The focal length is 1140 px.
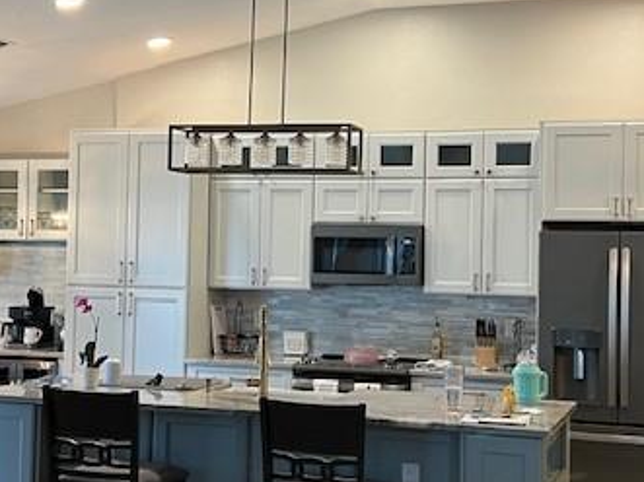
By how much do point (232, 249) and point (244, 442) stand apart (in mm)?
2627

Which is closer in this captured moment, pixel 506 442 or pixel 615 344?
pixel 506 442

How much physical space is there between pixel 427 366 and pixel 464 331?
0.54 m

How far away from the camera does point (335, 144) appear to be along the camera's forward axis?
4.88 metres

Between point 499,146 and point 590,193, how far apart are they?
2.31 feet

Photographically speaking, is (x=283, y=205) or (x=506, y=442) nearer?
(x=506, y=442)

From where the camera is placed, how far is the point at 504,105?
732 centimetres

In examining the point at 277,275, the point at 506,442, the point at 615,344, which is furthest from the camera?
the point at 277,275

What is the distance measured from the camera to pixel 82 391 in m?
4.78

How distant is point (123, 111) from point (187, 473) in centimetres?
368

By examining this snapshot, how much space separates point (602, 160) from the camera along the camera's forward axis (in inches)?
258

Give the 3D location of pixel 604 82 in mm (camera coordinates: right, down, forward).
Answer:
(1766, -993, 7129)

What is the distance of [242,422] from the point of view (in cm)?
510

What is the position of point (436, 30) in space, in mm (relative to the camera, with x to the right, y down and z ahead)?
(756, -1391, 7498)

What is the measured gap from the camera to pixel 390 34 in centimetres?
760

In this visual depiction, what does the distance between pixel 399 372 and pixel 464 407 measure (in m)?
1.79

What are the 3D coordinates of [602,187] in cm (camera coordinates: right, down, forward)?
(161, -31, 655)

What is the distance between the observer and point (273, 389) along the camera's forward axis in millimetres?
5974

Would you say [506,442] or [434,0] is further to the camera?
[434,0]

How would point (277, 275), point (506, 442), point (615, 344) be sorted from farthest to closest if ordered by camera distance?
point (277, 275)
point (615, 344)
point (506, 442)

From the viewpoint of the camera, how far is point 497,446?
4693 mm

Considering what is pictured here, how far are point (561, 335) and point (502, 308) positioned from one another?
854 millimetres

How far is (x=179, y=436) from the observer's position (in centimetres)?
523
